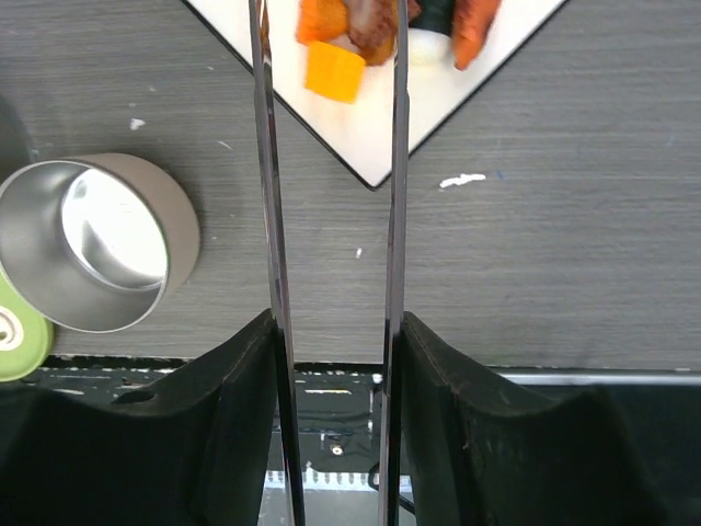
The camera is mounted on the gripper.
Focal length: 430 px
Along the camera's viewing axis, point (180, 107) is 0.298 metres out.
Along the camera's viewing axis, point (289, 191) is 0.313 metres out.
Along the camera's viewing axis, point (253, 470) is 0.097 metres out.
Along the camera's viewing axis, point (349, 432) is 0.377 metres out.
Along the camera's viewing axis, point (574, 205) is 0.305 metres out.
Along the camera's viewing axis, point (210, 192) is 0.317 metres out.
